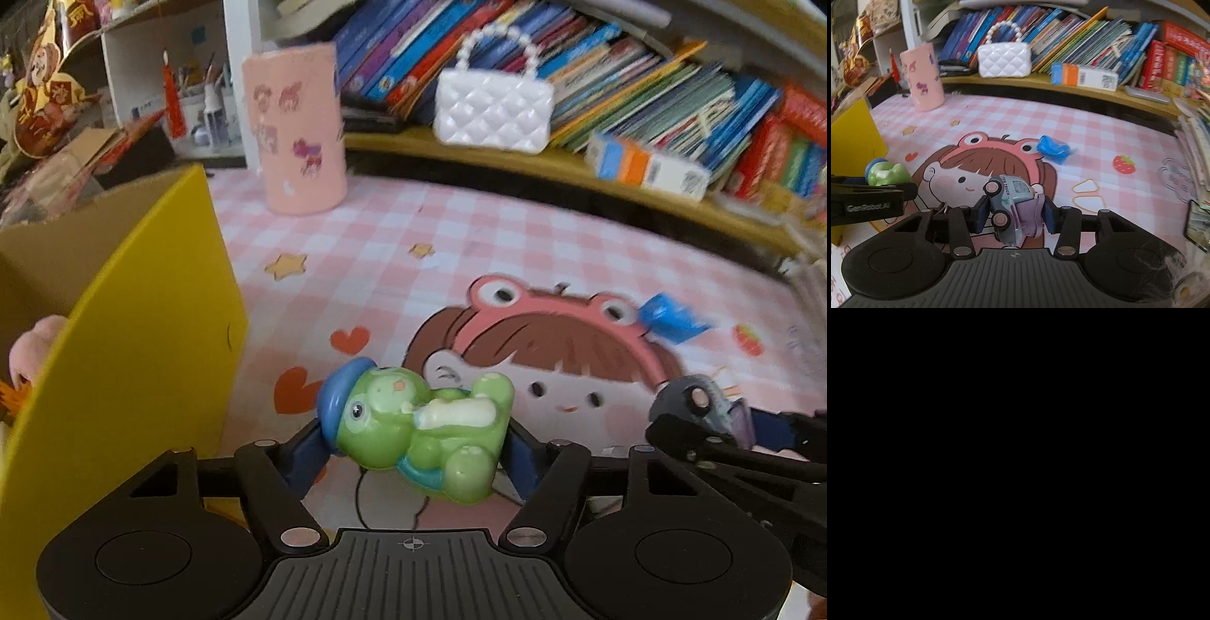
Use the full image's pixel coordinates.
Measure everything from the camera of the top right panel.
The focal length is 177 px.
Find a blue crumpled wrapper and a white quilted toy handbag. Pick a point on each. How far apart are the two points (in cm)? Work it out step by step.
Blue crumpled wrapper: at (1053, 148), depth ≈ 21.5 cm
White quilted toy handbag: at (1004, 59), depth ≈ 36.3 cm
Offset in the image plane ≈ 22.6 cm
Depth offset = 36.3 - 21.5 = 14.8 cm
Total distance = √(offset in the image plane² + depth offset²) = √(22.6² + 14.8²) = 27.0 cm
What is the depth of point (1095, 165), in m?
0.225
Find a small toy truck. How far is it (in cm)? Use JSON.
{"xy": [1011, 206], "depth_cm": 11.7}
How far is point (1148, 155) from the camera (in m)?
0.230
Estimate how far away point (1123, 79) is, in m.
0.328
